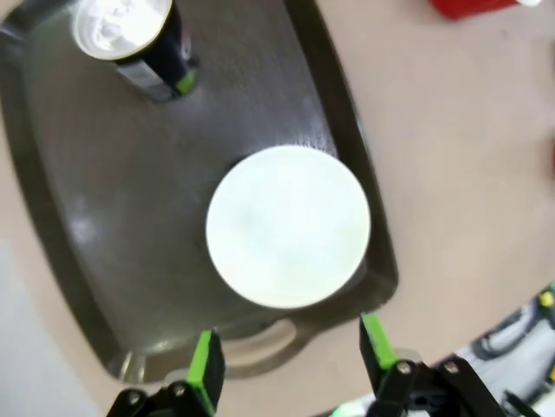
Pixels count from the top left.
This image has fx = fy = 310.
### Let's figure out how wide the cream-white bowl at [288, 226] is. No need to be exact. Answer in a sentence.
A grasp on the cream-white bowl at [288, 226] requires a jaw opening of about 0.11 metres.

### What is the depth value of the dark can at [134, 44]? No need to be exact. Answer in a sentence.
The camera sees the dark can at [134, 44] at a depth of 0.12 metres.

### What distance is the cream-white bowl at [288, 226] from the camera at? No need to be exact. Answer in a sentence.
Relative to the camera, the cream-white bowl at [288, 226] sits at a depth of 0.21 metres.

